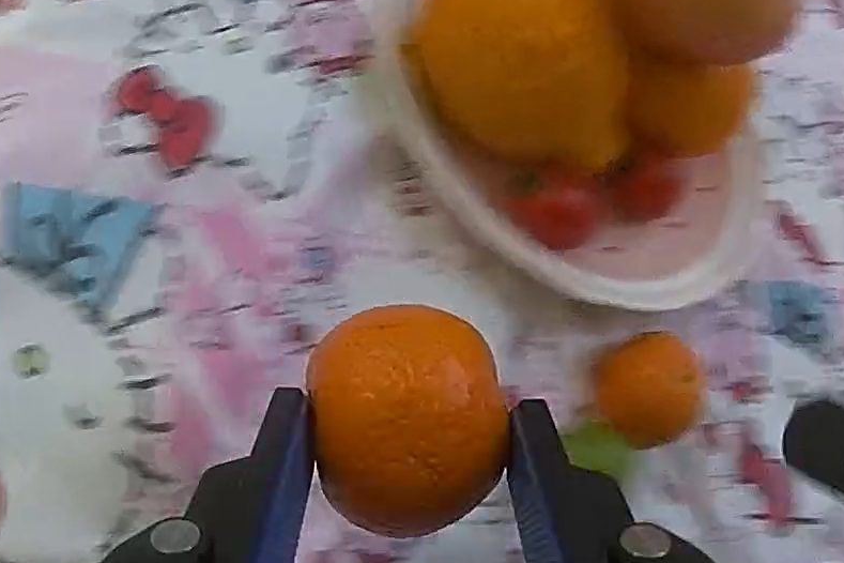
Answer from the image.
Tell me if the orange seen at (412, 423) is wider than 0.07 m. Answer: No
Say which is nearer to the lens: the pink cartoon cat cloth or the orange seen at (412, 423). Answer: That's the orange.
